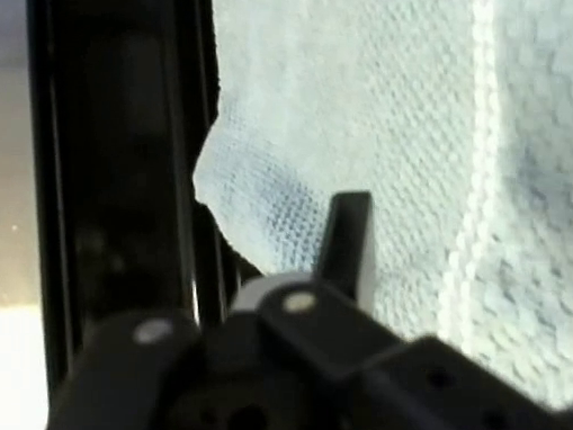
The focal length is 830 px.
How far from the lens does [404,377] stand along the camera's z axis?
9.3cm

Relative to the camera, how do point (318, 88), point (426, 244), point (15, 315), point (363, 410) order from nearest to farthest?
point (363, 410)
point (426, 244)
point (318, 88)
point (15, 315)

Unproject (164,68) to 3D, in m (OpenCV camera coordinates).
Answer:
(-0.099, -0.124, 0.719)

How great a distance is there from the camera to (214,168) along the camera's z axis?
0.464 meters

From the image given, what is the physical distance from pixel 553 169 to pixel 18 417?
537mm

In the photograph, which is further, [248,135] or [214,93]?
[214,93]

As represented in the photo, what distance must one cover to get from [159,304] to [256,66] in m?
0.315

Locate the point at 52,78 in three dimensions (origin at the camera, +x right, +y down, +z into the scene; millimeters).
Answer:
(-172, -105, 662)

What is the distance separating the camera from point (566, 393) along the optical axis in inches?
7.07

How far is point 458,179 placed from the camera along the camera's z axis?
0.738 ft

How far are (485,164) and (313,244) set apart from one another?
0.118 meters

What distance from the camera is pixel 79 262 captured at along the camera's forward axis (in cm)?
68.0

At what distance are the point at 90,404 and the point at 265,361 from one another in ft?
0.075

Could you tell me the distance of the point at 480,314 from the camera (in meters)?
0.207

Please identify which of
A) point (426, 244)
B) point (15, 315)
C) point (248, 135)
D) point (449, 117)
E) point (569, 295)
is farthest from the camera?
point (15, 315)

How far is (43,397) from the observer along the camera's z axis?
0.634 m

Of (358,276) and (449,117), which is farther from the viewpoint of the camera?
(449,117)

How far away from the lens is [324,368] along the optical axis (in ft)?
0.336

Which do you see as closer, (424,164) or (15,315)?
(424,164)

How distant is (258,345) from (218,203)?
309mm

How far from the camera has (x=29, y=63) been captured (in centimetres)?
64.8

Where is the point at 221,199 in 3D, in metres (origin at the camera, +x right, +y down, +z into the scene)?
(-0.031, -0.008, 0.420)

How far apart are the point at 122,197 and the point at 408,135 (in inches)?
19.02
